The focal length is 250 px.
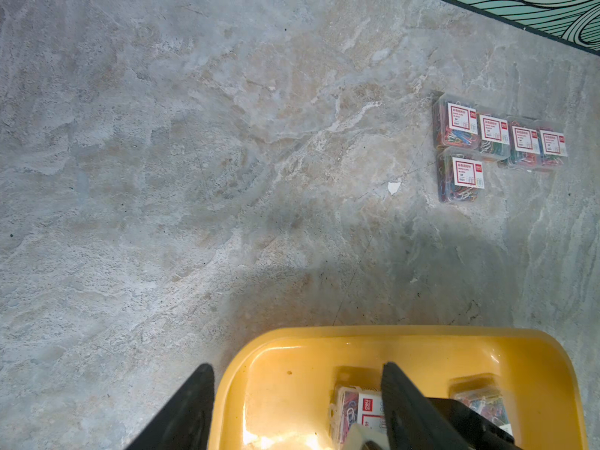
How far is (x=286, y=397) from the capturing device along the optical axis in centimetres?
24.0

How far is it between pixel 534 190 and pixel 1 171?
0.651 m

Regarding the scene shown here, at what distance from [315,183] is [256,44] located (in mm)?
178

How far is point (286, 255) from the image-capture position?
0.274 m

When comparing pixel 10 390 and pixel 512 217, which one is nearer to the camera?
pixel 10 390

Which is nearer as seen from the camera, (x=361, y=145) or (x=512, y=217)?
(x=361, y=145)

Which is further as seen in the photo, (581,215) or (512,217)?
(581,215)

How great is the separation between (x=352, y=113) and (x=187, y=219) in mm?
237

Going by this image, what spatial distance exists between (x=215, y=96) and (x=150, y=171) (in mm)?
107

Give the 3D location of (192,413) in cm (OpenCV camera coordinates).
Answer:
(-3.2, 5.3, 7.3)

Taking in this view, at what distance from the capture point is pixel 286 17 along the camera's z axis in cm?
33.2

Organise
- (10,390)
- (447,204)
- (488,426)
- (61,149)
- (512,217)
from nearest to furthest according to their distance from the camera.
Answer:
1. (488,426)
2. (10,390)
3. (61,149)
4. (447,204)
5. (512,217)

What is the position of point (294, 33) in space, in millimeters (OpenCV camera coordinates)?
(-7, -231, 330)

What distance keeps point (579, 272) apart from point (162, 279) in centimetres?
57.4

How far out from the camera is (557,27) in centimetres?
48.8

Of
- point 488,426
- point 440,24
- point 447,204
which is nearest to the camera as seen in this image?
point 488,426

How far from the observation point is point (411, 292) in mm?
306

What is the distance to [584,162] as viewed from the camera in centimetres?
43.5

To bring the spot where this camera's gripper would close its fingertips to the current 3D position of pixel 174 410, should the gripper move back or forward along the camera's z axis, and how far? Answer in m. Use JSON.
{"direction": "back", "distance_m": 0.025}

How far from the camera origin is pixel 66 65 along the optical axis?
0.252 metres

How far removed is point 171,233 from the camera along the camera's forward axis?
24.9 centimetres

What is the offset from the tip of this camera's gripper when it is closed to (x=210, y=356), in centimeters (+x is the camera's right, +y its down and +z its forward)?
(-8.4, 6.5, 14.2)

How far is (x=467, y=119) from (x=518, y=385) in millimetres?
315

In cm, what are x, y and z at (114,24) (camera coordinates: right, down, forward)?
(-19.9, -20.1, 27.2)

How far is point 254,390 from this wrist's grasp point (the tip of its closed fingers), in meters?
0.174

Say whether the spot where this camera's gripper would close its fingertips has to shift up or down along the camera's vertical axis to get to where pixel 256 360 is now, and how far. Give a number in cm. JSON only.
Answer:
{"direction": "down", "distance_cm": 7.0}

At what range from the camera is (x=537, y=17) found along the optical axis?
1.549 ft
